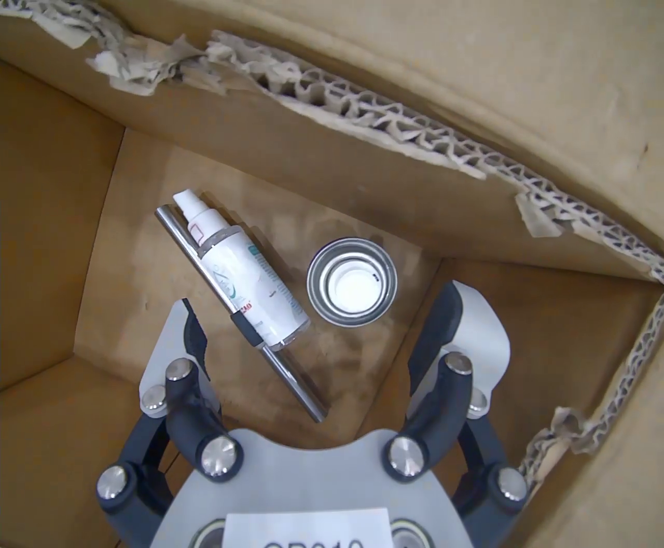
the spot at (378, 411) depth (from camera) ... 9.0 inches.
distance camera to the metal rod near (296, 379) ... 8.8 inches.
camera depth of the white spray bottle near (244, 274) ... 7.3 inches.
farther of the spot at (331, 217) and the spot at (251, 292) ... The spot at (331, 217).
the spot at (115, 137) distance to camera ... 7.6 inches.
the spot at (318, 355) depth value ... 9.3 inches.
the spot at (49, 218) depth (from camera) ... 6.5 inches.
